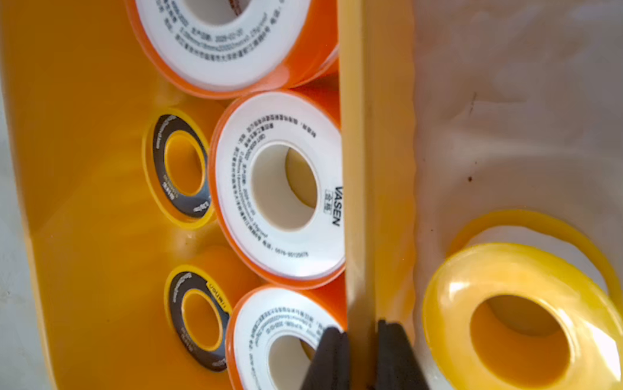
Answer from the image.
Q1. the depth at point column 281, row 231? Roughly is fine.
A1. 0.15 m

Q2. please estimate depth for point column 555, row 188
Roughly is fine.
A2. 0.12 m

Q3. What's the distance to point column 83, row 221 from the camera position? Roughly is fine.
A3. 0.21 m

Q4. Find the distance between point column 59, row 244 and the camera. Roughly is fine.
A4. 0.20 m

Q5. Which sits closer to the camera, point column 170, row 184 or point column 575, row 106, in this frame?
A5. point column 575, row 106

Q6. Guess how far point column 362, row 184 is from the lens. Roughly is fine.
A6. 0.09 m

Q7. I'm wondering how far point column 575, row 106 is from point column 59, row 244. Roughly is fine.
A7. 0.22 m

